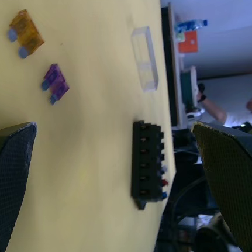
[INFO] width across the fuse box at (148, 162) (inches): 1.4
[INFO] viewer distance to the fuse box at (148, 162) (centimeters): 27.0
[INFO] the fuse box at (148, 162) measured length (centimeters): 9.3
